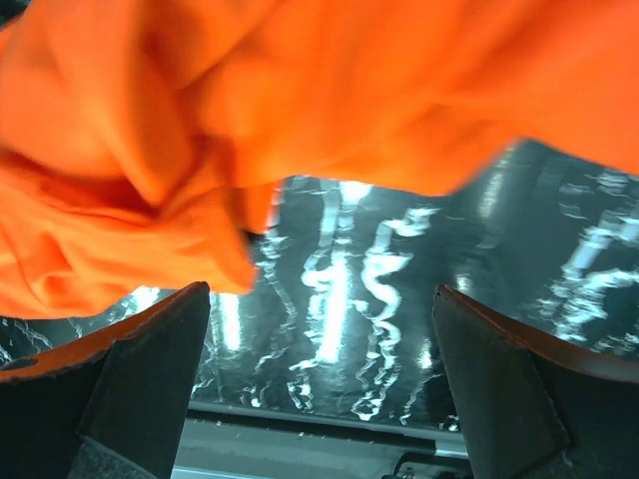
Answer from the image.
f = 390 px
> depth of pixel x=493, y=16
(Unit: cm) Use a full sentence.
In camera coordinates, pixel x=493, y=16 has a depth of 14.5 cm.
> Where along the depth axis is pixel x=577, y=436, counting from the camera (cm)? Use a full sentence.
The distance from the camera to pixel x=577, y=436 is 6.5 cm.
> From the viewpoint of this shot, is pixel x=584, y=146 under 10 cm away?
No.
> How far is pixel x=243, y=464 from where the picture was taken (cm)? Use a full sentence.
In this image, the depth of pixel x=243, y=464 is roughly 44.8 cm.
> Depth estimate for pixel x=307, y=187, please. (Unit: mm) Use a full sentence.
Pixel x=307, y=187 appears at a camera distance of 221 mm.
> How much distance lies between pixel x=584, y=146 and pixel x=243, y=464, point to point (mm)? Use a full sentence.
The distance of pixel x=584, y=146 from pixel x=243, y=464 is about 457 mm.
